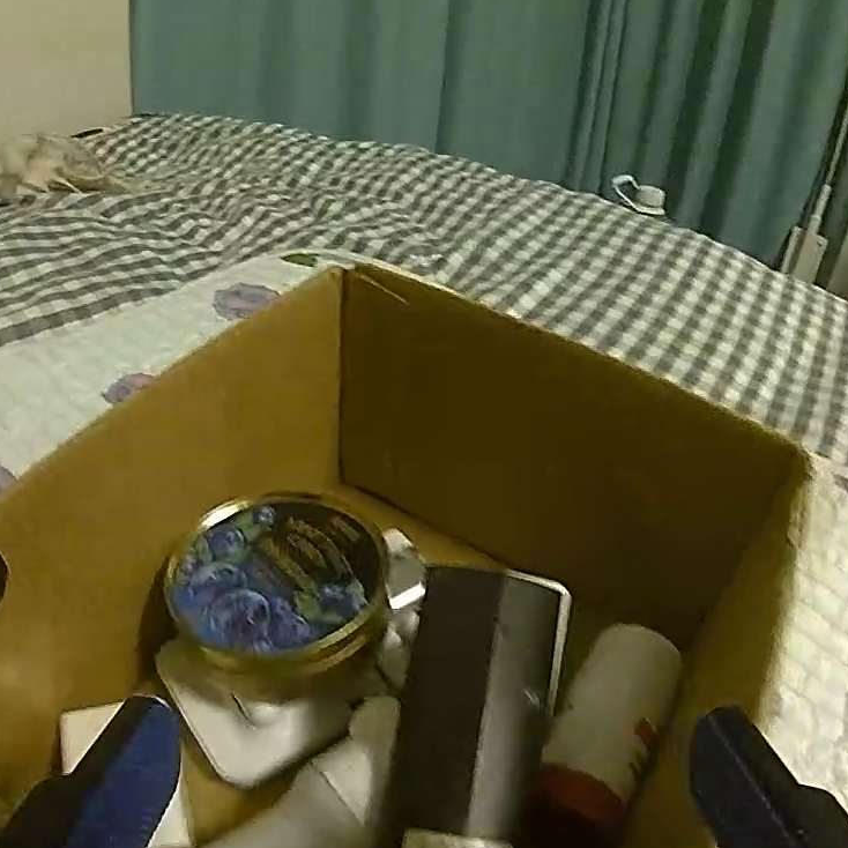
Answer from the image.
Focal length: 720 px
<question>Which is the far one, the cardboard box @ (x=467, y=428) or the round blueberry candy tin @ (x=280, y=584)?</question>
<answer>the cardboard box</answer>
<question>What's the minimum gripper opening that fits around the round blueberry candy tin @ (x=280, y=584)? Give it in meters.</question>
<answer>0.073 m</answer>
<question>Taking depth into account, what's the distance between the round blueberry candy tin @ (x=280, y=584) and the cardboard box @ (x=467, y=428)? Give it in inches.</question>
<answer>3.8 in</answer>
